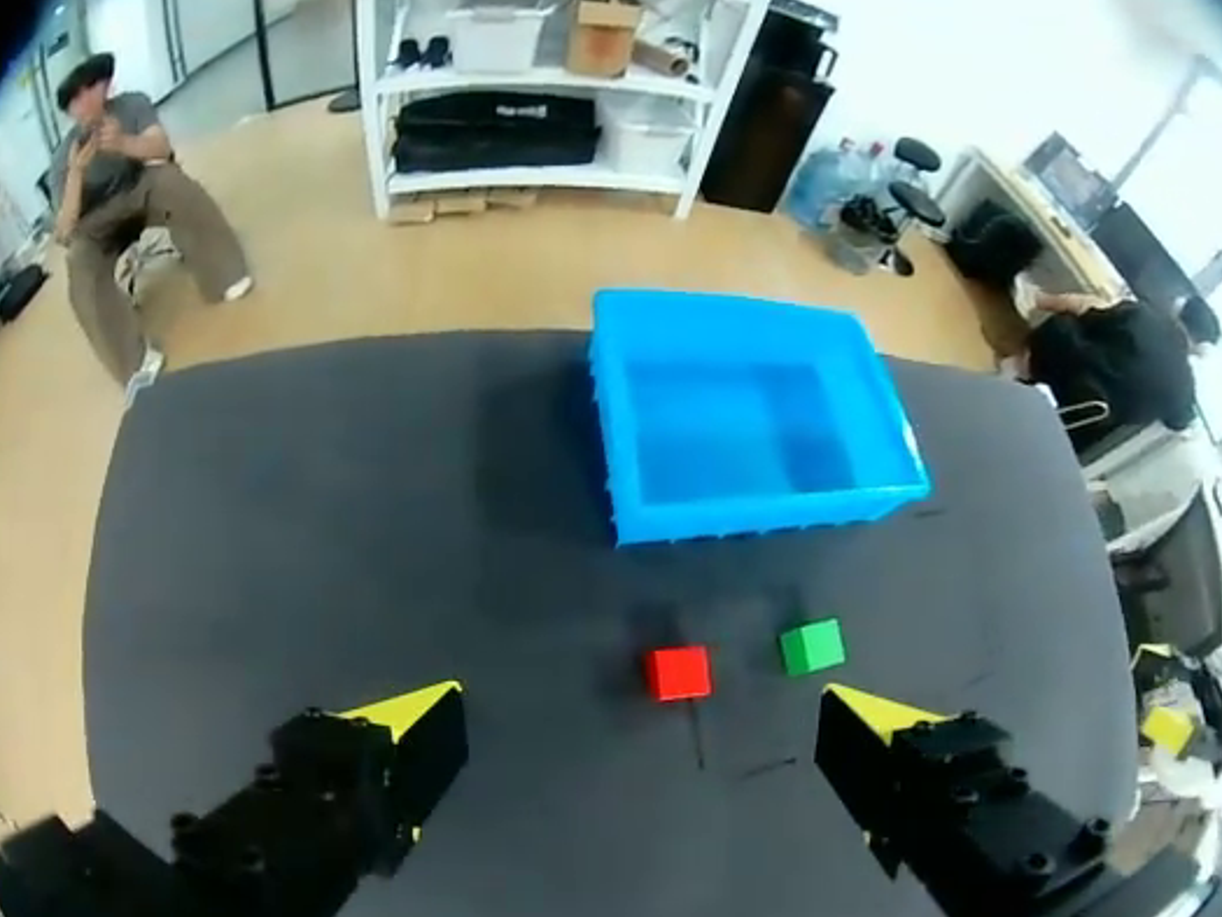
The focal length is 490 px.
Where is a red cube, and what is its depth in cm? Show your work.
Pixel: (677, 675)
Edges: (647, 677), (707, 670)
Size in pixels = √((707 − 647)² + (677 − 670)²) = 60 px
True size ≈ 3.5 cm
Depth = focal length × true size / size in pixels = 490 × 3.5 / 60 = 28.6 cm
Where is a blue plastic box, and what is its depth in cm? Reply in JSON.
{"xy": [749, 414], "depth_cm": 38.2}
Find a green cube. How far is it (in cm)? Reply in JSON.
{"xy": [812, 647], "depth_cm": 29.2}
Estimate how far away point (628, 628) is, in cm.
30.1
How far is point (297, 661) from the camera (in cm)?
23.8
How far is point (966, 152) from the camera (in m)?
1.546
